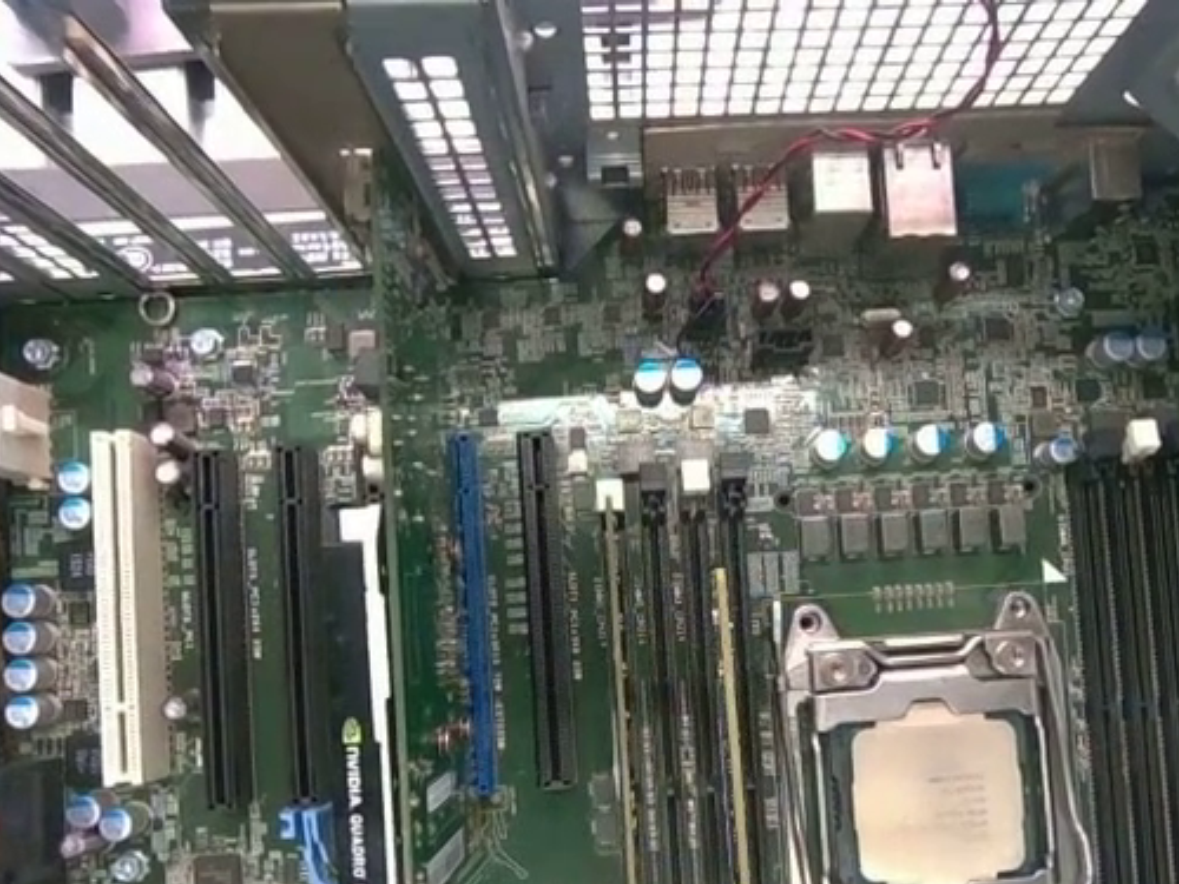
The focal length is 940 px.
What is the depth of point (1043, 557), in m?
0.249
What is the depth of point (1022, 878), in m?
0.238
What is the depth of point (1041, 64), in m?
0.201
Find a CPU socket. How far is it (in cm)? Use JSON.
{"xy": [932, 800], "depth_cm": 23.7}
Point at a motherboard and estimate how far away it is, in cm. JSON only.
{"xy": [885, 354], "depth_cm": 24.9}
